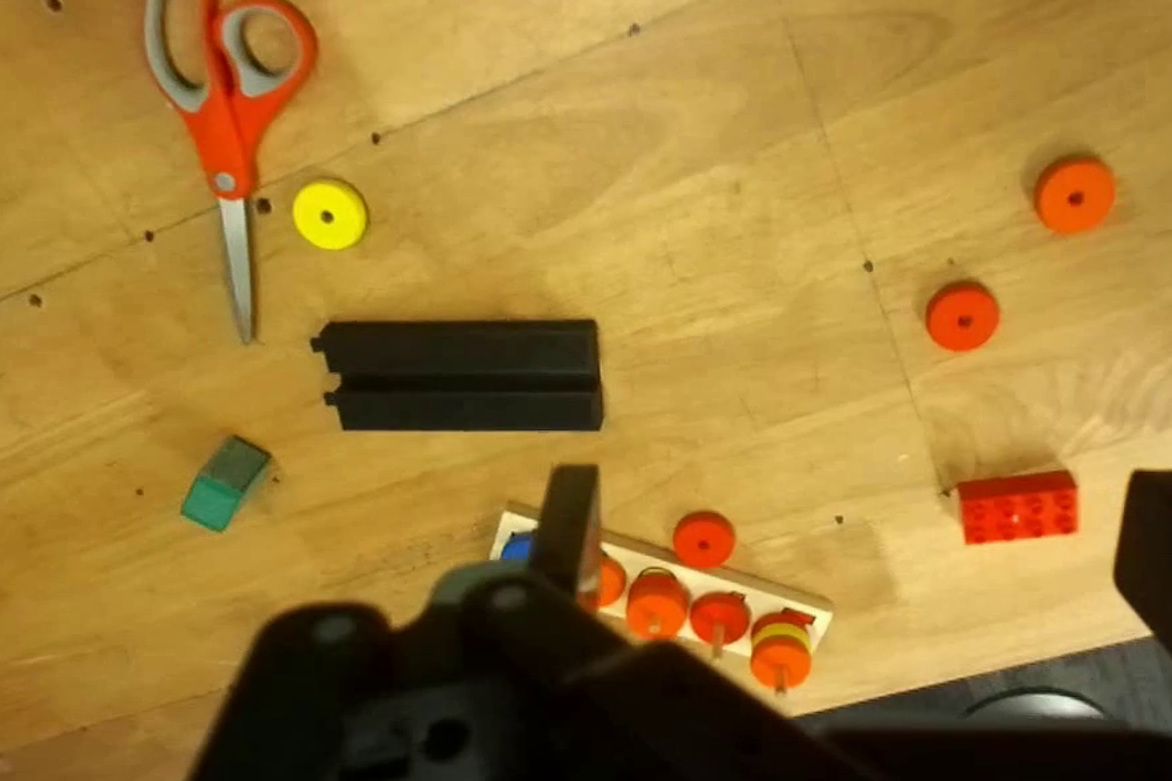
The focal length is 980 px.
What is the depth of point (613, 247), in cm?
52.1
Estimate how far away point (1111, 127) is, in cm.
47.4
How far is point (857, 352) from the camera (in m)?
0.54
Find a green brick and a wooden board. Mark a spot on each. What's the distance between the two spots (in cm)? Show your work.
Green brick: pixel (229, 476), depth ≈ 56.9 cm
Wooden board: pixel (721, 183), depth ≈ 50.0 cm
Difference in the image plane ≈ 32.4 cm
Depth difference = 56.9 - 50.0 = 6.9 cm
Straight-line distance = √(difference in the image plane² + depth difference²) = √(32.4² + 6.9²) = 33.1 cm
